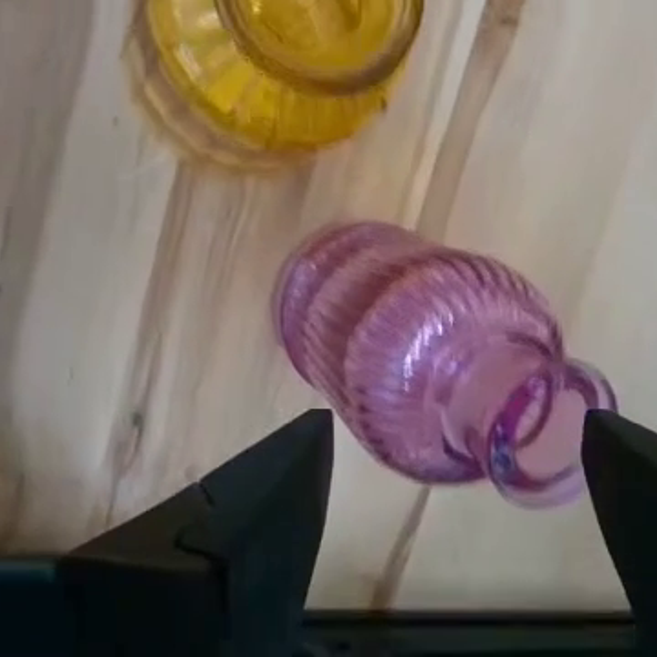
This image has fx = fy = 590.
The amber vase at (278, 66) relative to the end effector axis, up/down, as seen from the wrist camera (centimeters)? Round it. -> up: 6 centimeters
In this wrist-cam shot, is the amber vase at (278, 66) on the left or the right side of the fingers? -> left
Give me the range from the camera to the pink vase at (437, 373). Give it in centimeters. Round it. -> 13 centimeters
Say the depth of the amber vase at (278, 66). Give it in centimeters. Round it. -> 10 centimeters
